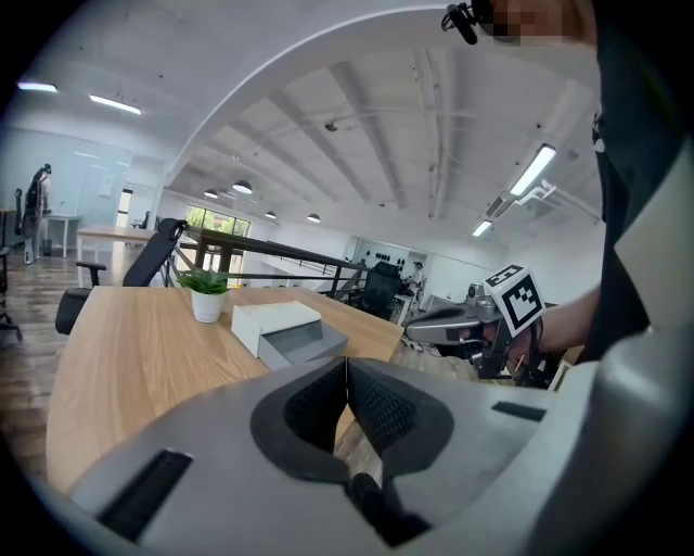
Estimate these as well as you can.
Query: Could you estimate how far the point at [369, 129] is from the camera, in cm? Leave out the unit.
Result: 240.4
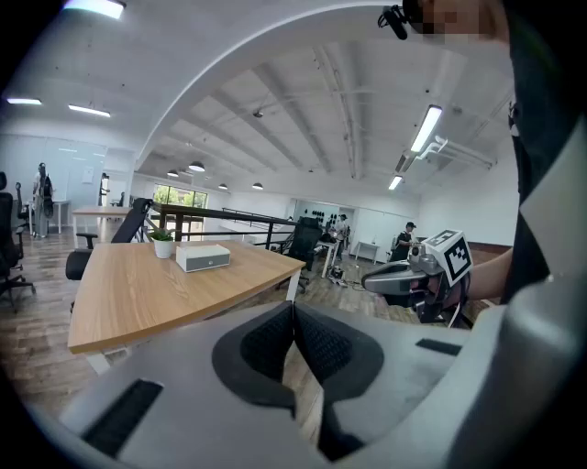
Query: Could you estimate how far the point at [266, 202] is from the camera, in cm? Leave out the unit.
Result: 616.3
